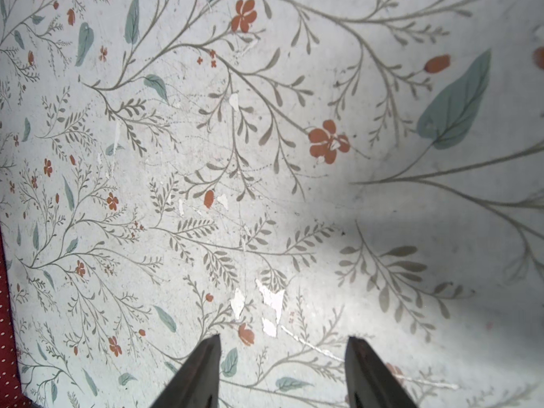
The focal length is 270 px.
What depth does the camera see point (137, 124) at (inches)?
7.6 inches.
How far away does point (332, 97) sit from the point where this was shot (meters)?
0.120 meters.
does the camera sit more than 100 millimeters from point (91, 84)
Yes.
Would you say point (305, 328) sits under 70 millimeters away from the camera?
No.
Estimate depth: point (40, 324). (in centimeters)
33.0 centimeters.
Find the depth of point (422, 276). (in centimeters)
10.9 centimeters.
